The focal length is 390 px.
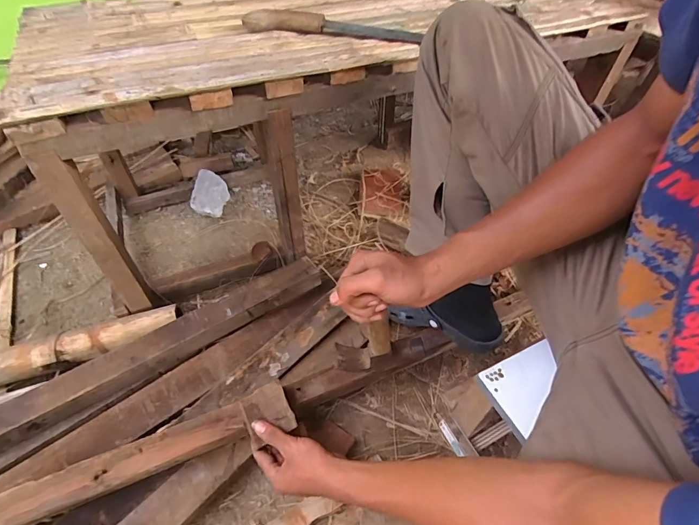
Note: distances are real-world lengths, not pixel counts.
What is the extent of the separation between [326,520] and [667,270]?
528mm

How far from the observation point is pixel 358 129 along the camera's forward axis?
129.8cm

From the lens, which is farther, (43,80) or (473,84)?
(43,80)

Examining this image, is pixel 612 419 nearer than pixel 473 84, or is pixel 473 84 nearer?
pixel 612 419

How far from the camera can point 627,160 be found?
1.194ft

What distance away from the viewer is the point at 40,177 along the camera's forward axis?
0.495 metres

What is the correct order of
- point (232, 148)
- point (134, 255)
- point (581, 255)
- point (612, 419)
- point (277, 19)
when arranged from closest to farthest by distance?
1. point (612, 419)
2. point (581, 255)
3. point (277, 19)
4. point (134, 255)
5. point (232, 148)

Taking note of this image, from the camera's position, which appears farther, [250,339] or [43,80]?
[250,339]

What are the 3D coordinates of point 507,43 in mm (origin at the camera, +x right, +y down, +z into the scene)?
(177, -248, 437)

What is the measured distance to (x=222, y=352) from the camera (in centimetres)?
68.2

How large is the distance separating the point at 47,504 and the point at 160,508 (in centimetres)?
13.0

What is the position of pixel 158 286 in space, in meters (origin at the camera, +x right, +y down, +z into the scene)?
(-0.380, 0.047, 0.768)

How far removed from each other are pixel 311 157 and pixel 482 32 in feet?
2.571

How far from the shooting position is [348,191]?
1087mm

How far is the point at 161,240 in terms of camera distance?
3.021 feet

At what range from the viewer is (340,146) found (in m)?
1.210

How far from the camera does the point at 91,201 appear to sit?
21.99 inches

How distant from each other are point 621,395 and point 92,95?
26.29 inches

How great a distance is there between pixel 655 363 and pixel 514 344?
453 mm

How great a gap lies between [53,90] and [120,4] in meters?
0.326

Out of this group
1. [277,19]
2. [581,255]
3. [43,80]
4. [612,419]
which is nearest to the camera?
[612,419]

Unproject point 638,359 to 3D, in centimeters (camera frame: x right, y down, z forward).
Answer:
(24.5, 8.2, 33.8)

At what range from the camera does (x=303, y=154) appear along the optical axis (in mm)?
1171
